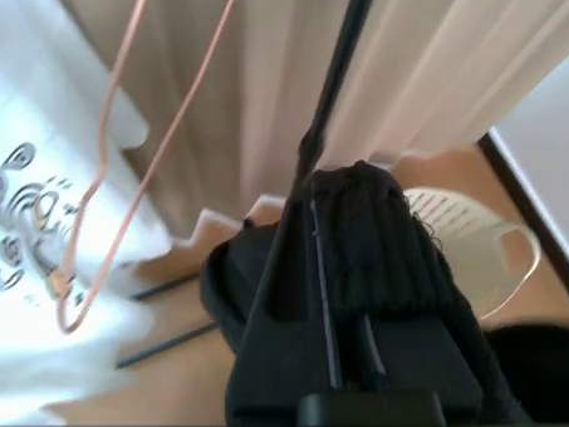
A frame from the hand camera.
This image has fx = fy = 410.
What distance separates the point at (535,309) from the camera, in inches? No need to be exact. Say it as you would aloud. fifty-two inches
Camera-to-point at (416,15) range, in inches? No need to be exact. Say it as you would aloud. twenty-eight inches
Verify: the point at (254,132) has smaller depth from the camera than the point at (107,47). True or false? false
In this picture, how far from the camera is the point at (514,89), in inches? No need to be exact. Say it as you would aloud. forty-nine inches
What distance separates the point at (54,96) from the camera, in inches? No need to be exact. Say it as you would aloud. eighteen inches
